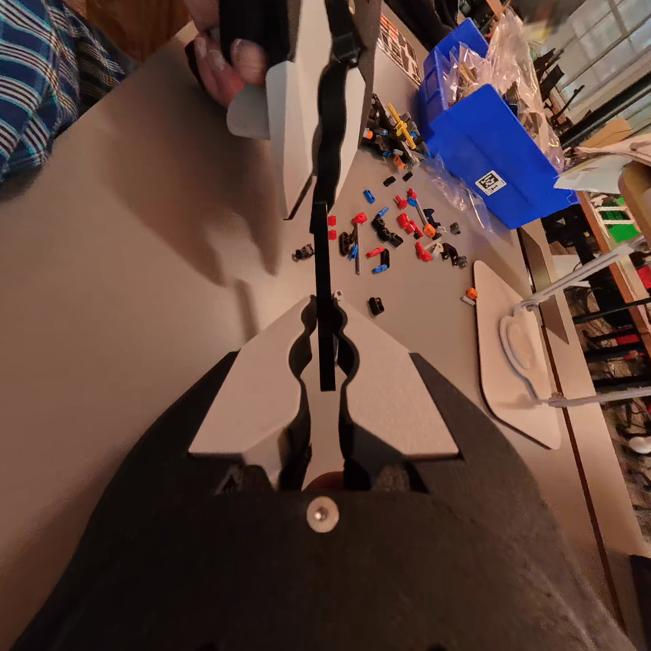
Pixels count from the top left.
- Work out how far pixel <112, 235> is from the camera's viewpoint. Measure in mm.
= 141
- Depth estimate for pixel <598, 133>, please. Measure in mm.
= 1828
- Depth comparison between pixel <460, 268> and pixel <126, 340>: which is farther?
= pixel <460, 268>
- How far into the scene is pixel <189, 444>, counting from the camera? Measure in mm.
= 65
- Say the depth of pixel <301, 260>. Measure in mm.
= 209
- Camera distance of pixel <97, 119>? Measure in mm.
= 156
